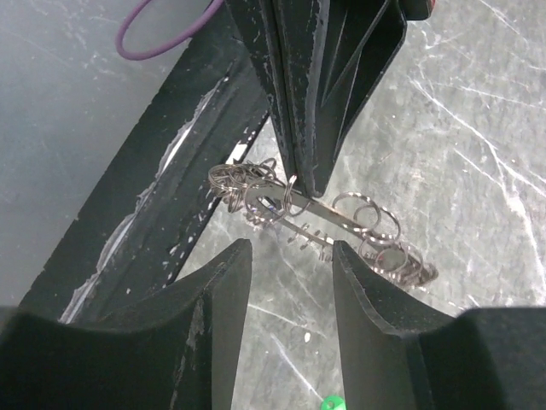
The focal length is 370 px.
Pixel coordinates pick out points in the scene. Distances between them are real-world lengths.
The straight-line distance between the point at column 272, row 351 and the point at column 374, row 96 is 0.27 m.
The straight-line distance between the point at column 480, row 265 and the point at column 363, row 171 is 0.14 m.
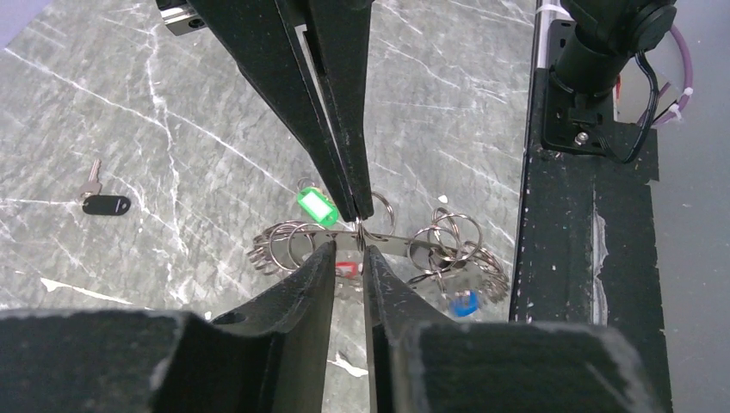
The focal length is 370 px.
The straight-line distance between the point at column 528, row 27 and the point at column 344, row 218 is 0.47 m.
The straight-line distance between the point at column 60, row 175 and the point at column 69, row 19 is 0.29 m.
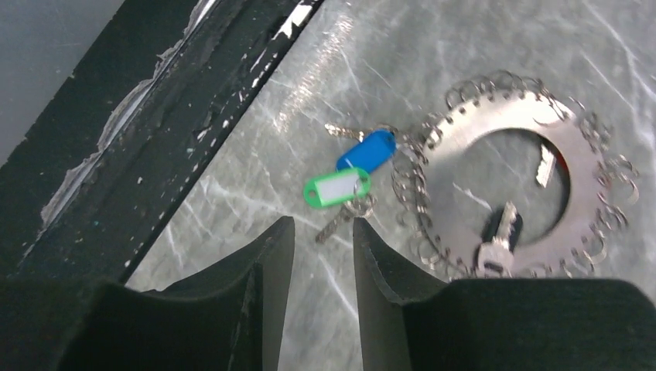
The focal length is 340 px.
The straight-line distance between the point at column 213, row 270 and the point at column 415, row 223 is 0.18 m.
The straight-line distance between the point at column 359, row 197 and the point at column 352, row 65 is 0.10 m.
